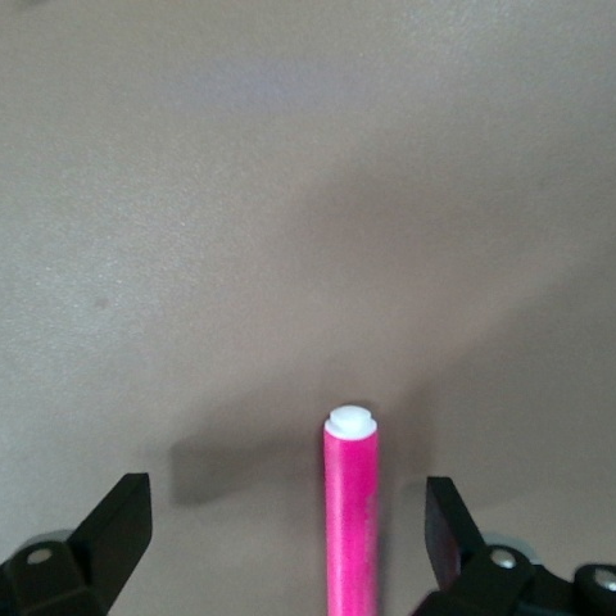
To grasp the magenta pen, the jaws have to slide right.
